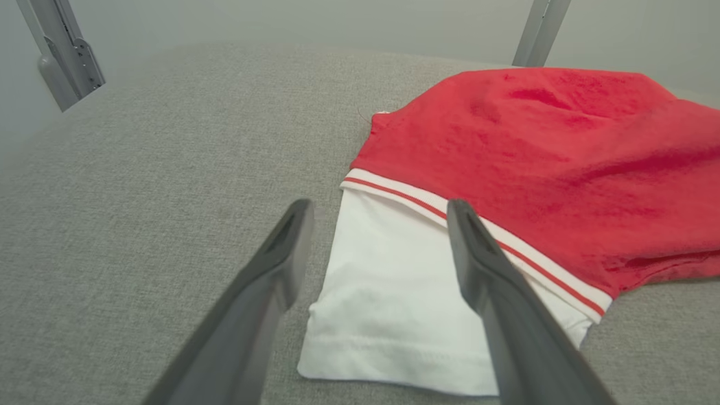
What's the depth of the spot at pixel (x=135, y=358) in this frame? Use centimeters.

15.2 cm or so.

Is it the sleeve at (x=383, y=298) or the spot at pixel (x=26, y=154) that's closer to the camera?

That's the sleeve at (x=383, y=298).

The spot at pixel (x=304, y=381) is how far from the camera? Use centimeters.

Somewhere near 15.1 cm.

How much farther into the scene does the spot at pixel (x=97, y=55) lie than the spot at pixel (x=287, y=130)? Use centimeters.

The gap is 49.0 cm.

Of the spot at pixel (x=59, y=154) and the spot at pixel (x=353, y=303), which is a longer way from the camera?

That's the spot at pixel (x=59, y=154).

How long would a straight line from the spot at pixel (x=26, y=154) to the sleeve at (x=383, y=298) be? Use centimeters.

roughly 29.1 cm

Measure the straight-line distance from the spot at pixel (x=135, y=358) to the spot at pixel (x=97, y=55). Use centimeters.

Approximately 88.8 cm.

